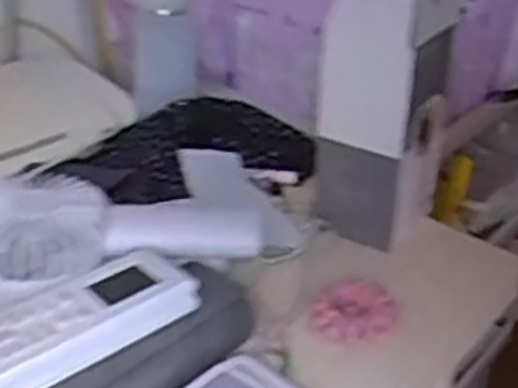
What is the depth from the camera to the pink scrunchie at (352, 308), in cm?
52.4
